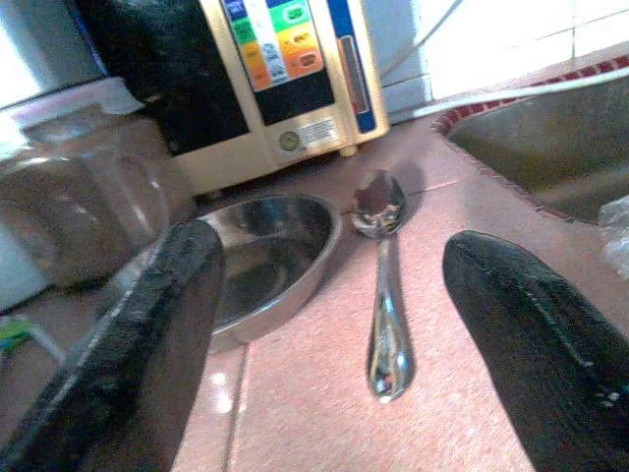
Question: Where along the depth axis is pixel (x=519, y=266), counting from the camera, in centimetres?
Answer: 7.9 centimetres

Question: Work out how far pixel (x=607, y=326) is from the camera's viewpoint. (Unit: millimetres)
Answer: 62 millimetres

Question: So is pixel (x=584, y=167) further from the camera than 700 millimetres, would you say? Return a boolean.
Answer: False

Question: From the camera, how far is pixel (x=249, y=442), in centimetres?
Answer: 16.4 centimetres

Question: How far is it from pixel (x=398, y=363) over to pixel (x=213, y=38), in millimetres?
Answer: 309 millimetres

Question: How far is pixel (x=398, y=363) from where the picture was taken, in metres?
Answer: 0.175 metres

